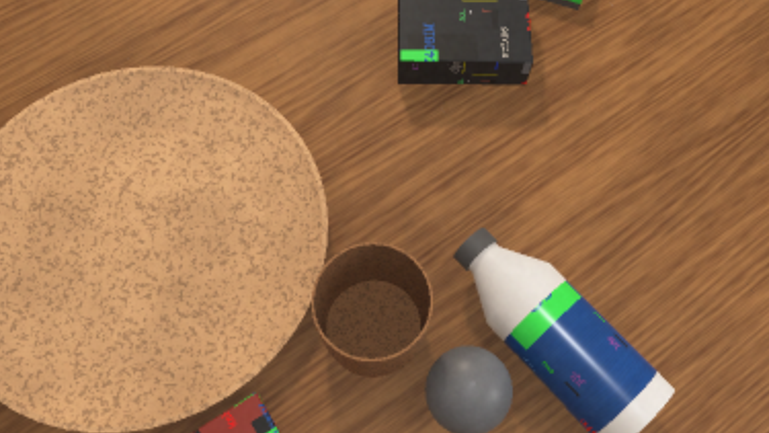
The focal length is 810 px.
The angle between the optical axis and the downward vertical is 21°.
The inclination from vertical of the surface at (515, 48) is 90°.
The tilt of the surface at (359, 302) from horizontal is 0°.
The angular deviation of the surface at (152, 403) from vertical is 66°.
